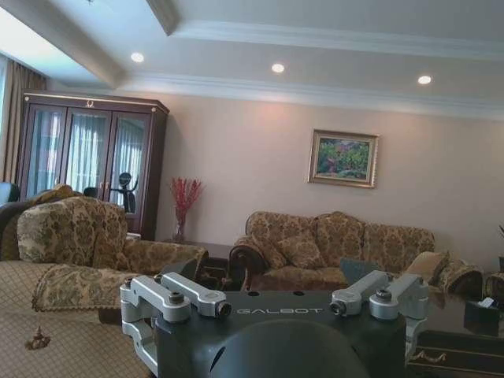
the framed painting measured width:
0.80 m
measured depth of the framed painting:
3.74 m
